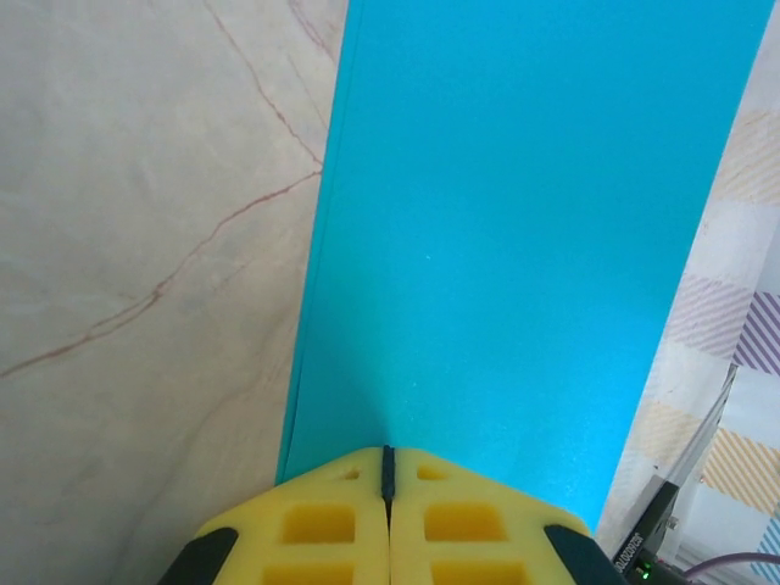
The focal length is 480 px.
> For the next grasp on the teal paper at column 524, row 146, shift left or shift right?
right
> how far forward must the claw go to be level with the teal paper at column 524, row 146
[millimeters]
approximately 21 millimeters
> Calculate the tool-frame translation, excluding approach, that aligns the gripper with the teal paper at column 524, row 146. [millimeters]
right by 25 millimeters, up by 58 millimeters
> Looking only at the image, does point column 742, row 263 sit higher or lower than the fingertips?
higher
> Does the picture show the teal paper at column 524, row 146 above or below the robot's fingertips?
above
